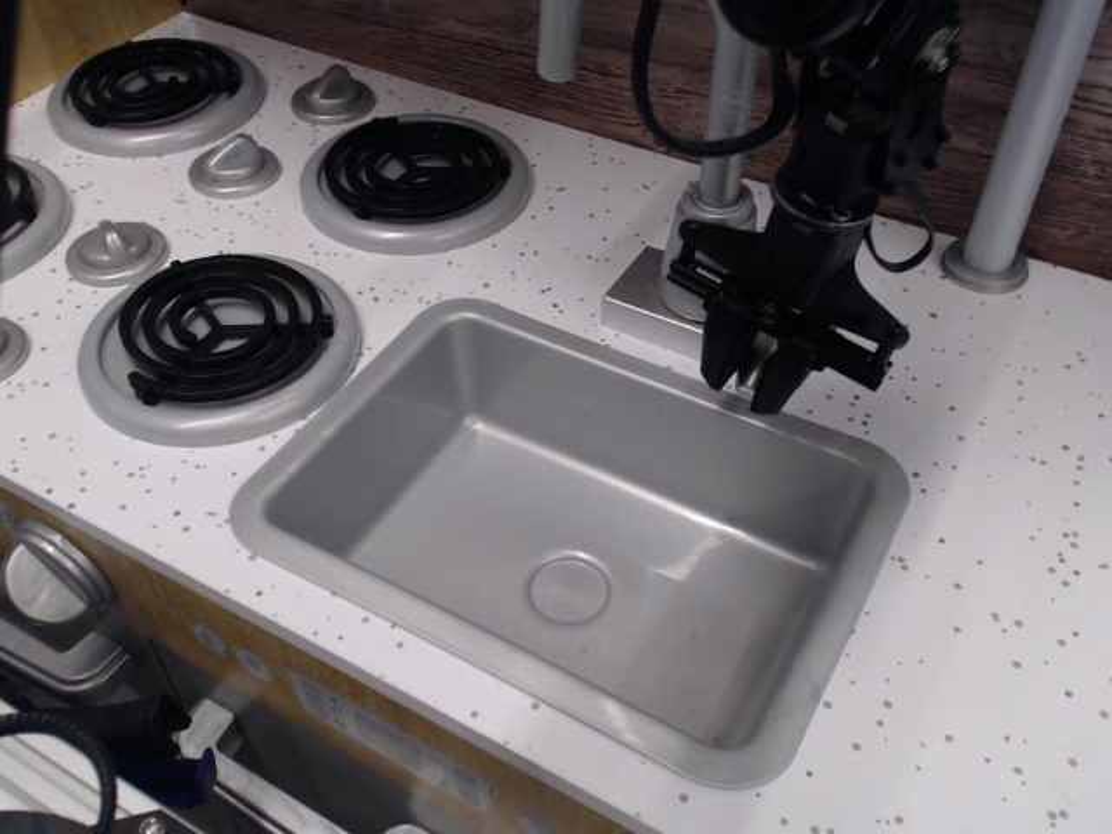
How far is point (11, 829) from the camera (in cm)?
25.8
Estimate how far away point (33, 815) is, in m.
0.260
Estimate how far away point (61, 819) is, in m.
0.259
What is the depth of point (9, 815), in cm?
26.0
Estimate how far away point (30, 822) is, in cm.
25.9
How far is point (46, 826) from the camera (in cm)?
25.8
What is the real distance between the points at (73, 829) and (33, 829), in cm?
1.0
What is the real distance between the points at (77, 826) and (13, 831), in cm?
1.5
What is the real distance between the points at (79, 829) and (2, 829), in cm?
1.9
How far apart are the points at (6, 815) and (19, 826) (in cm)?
0.5
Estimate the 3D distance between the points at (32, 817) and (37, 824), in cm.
0.3
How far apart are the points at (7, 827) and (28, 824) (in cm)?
0.5
